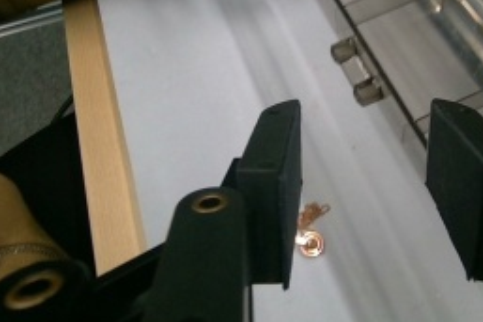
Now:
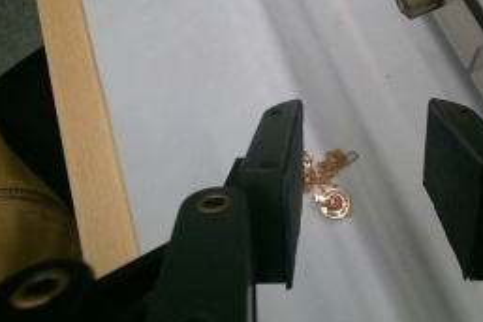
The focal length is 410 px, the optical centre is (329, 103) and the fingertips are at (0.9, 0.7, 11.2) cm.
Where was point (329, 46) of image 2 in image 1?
[309, 124]
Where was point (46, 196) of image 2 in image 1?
[59, 252]
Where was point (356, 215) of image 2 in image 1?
[328, 254]
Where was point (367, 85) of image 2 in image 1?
[337, 155]
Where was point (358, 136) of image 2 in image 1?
[330, 193]
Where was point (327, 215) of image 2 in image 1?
[306, 253]
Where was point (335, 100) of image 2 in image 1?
[313, 165]
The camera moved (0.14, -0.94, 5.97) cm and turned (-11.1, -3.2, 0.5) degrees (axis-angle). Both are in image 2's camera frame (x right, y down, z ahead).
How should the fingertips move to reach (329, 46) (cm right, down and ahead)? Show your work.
Match in image 1: (309, 124)
Lens distortion: small
Without the rotation = (309, 124) rotated by (11.1, 3.2, -0.5) degrees = (332, 44)
Shift in x = 332 - 329 = 3 px, too small to triangulate
Depth by eye ≈ 19.6 cm
Right of the camera = (x - centre x) × depth / focal length = (329 - 329) × 19.6 / 410 = 0.0 cm
Down from the camera = (y - centre y) × depth / focal length = (46 - 103) × 19.6 / 410 = -2.7 cm
From the fingertips = (right, down, depth) - fingertips = (0.0, -2.7, 19.6) - (0.9, 0.7, 11.2) = (-0.9, -3.4, 8.4) cm
Between the fingers? no
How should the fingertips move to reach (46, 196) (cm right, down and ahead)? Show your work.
Match in image 1: (59, 252)
Lens distortion: small
Without the rotation = (59, 252) rotated by (11.1, 3.2, -0.5) degrees = (103, 166)
Shift in x = 103 - 46 = 57 px
Pixels from centre = 103 - 329 = -226 px
Depth = (focal length × move right - pixels from centre × move ahead) / shift = (410 × 0.14 - (-226) × 5.97) / 57 = (57.4 - (-1349.22)) / 57 = 1406.62 / 57 = 24.7 cm
Right of the camera ≈ -17.3 cm
Down from the camera ≈ 5.7 cm
From the fingertips = (right, down, depth) - fingertips = (-17.3, 5.7, 24.7) - (0.9, 0.7, 11.2) = (-18.2, 5.0, 13.5) cm
Between the fingers? no
